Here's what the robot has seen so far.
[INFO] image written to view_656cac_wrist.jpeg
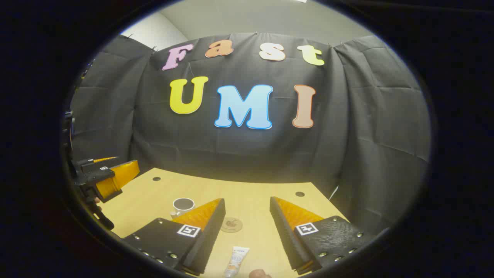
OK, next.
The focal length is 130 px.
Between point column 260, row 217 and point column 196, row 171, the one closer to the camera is point column 260, row 217.
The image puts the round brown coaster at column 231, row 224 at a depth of 0.371 meters.
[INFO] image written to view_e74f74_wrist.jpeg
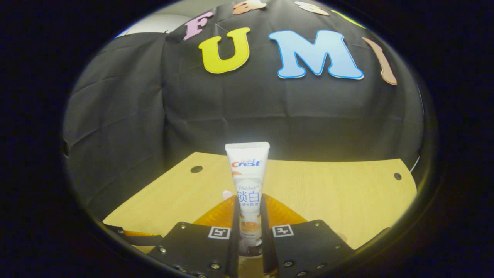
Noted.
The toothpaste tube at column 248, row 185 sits 0.113 meters from the camera.
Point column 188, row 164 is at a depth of 0.521 meters.
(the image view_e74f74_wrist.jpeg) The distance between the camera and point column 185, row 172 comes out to 0.452 meters.
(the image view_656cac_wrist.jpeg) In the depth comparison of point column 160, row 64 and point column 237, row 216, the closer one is point column 237, row 216.
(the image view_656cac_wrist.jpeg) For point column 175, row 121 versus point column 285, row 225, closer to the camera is point column 285, row 225.
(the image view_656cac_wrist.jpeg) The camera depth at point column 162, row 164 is 0.782 meters.
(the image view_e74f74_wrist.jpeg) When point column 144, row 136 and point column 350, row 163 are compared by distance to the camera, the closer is point column 350, row 163.
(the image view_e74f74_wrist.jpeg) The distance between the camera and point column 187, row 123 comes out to 0.677 meters.
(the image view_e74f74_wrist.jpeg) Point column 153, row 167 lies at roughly 0.641 meters from the camera.
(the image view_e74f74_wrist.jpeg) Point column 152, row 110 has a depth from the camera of 0.617 meters.
